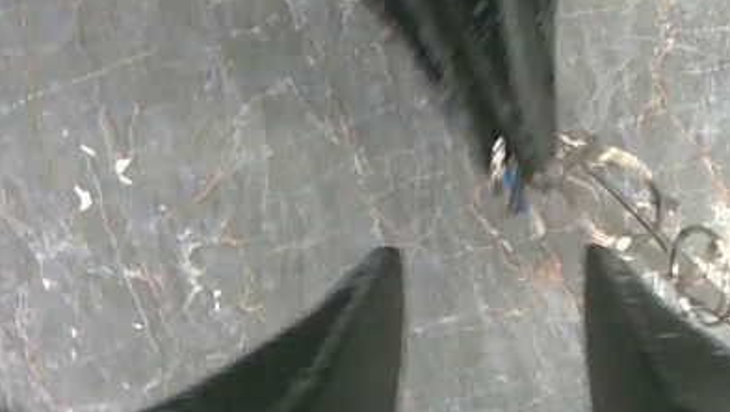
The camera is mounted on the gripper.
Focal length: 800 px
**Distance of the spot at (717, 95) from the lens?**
The depth is 31.1 cm.

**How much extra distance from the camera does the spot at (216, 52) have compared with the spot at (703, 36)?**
The gap is 5.7 cm.

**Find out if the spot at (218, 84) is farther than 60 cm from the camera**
No

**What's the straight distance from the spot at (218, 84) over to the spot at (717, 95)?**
roughly 21.5 cm

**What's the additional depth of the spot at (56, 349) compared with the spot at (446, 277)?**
5.7 cm, approximately.

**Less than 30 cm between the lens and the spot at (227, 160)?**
No

